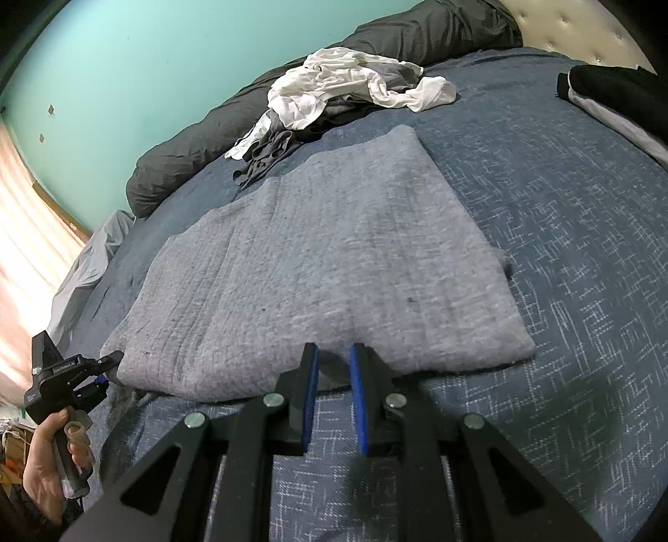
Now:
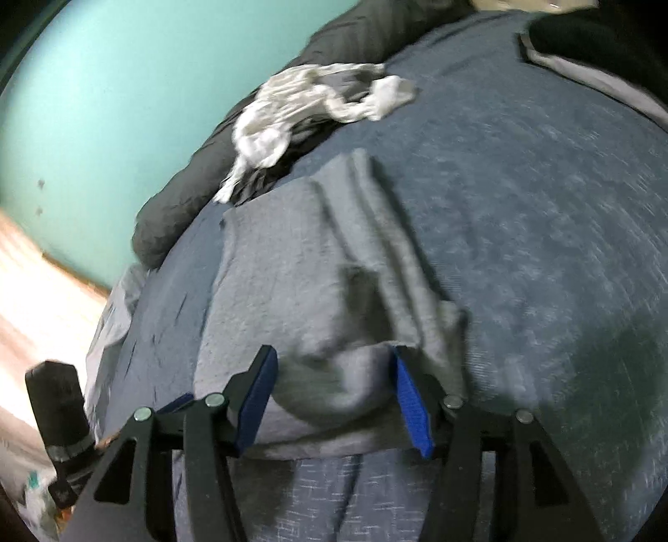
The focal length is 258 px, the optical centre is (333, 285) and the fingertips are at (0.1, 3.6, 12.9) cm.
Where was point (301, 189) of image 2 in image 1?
[346, 152]
